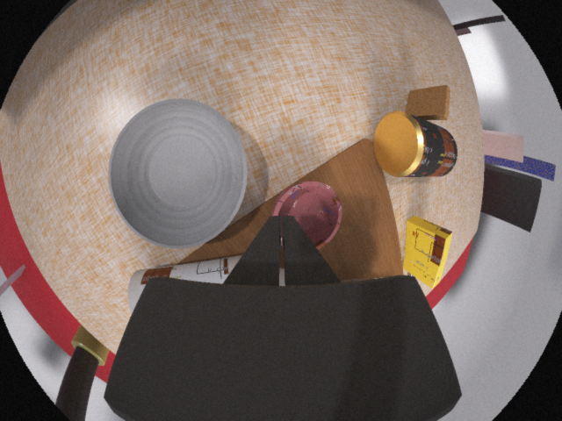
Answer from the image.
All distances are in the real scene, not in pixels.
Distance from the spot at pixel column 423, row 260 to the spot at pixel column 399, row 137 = 21.3 cm
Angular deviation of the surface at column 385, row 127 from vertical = 0°
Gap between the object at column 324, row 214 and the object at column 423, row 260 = 16.5 cm
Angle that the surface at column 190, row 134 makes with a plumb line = 57°
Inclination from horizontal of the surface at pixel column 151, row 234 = 64°
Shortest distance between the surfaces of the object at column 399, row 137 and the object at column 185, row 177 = 15.2 cm
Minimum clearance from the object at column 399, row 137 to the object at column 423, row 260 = 7.5 cm
